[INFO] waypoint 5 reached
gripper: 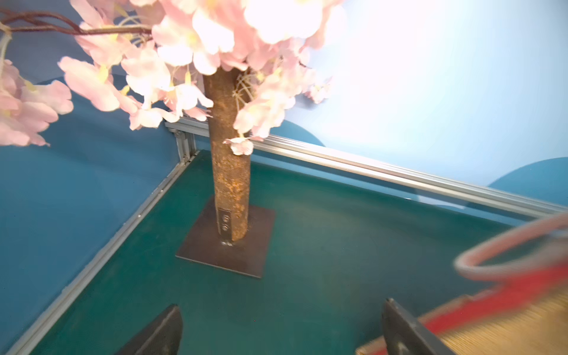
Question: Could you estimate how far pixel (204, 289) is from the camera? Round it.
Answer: Approx. 29 cm

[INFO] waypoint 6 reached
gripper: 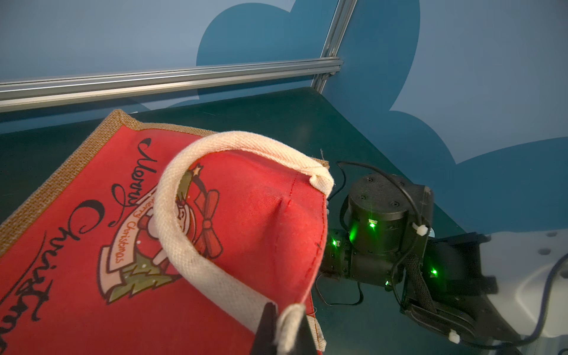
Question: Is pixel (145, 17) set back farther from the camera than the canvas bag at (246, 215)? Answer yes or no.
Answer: Yes

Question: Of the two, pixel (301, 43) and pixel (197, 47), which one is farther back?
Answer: Pixel (301, 43)

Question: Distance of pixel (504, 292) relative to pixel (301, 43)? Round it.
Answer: Approx. 65 cm

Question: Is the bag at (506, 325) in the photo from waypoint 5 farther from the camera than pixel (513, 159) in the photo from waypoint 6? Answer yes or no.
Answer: No

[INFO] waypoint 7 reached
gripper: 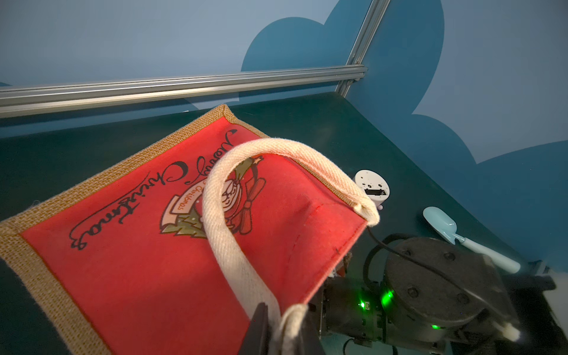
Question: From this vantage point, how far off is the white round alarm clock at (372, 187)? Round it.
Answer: Approx. 44 cm

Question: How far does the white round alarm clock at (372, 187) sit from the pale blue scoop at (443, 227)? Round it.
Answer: Approx. 19 cm

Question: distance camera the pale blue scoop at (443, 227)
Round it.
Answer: Approx. 45 cm

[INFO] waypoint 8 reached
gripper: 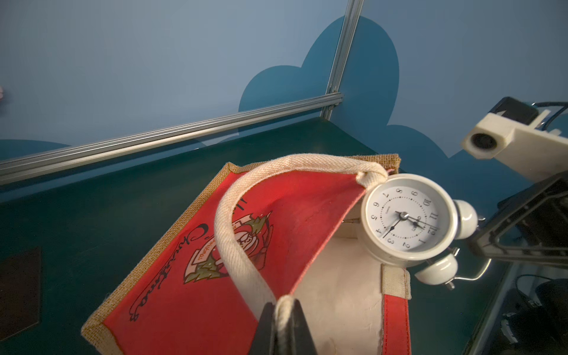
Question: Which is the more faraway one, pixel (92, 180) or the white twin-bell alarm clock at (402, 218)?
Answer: Pixel (92, 180)

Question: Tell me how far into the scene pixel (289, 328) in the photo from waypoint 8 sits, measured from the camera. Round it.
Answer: Approx. 8 cm

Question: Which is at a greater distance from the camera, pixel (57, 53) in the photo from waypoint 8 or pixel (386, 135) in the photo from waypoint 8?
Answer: Pixel (386, 135) in the photo from waypoint 8

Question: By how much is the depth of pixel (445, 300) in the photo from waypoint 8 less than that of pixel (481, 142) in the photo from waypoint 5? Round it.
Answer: 6 cm

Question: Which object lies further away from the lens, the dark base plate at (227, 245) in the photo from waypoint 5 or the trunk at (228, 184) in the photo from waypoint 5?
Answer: The dark base plate

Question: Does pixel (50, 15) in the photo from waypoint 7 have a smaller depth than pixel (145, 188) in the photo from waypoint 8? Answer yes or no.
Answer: Yes

